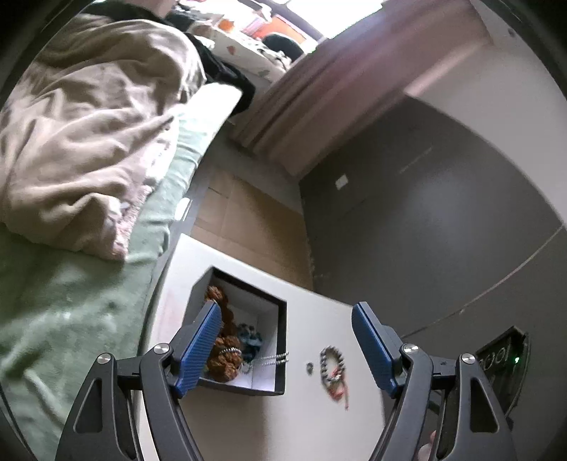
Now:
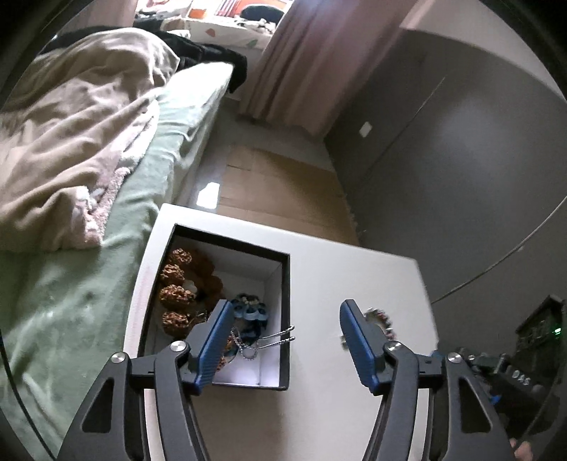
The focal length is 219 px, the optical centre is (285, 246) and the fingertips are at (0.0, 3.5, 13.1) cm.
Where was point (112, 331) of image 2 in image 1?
[133, 341]
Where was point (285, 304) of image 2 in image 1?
[281, 338]
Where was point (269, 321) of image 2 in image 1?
[263, 347]
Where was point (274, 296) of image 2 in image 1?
[268, 329]
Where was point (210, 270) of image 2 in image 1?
[227, 304]
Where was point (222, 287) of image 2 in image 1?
[232, 318]
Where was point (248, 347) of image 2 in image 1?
[246, 364]
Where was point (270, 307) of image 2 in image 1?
[265, 337]
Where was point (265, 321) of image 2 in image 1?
[259, 346]
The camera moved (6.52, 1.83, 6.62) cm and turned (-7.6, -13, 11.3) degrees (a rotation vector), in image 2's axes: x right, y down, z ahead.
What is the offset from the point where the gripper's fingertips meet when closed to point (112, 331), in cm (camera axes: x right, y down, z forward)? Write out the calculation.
Match in image 1: (133, 341)
Lens distortion: too large to triangulate
Depth ≈ 14.4 cm
Right of the camera ≈ -16.0 cm
Down from the camera ≈ 7.8 cm
From the fingertips = (right, down, depth) - fingertips = (-16.0, 7.8, 14.4) - (0.0, 3.5, 13.1) = (-16.0, 4.3, 1.3) cm
Between the fingers? no
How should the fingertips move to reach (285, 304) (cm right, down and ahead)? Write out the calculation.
Match in image 1: (281, 338)
Lens distortion: small
With the camera's turn undone = (281, 338) rotated by (7.6, 13, -11.3) degrees = (345, 302)
Parallax in x = 345 - 285 = 60 px
Pixels from centre = 345 - 285 = 60 px
Depth = (focal length * move right - pixels from centre * move ahead) / parallax = (219 * 6.52 - 60 * 6.62) / 60 = (1427.88 - 397.2) / 60 = 1030.68 / 60 = 17.2 cm
Right of the camera = (x - centre x) * depth / focal length = (285 - 285) * 17.2 / 219 = 0.0 cm
Down from the camera = (y - centre y) * depth / focal length = (304 - 246) * 17.2 / 219 = 4.6 cm
From the fingertips = (right, down, depth) - fingertips = (0.0, 4.6, 17.2) - (0.0, 3.5, 13.1) = (0.0, 1.1, 4.1) cm
Between the fingers? no
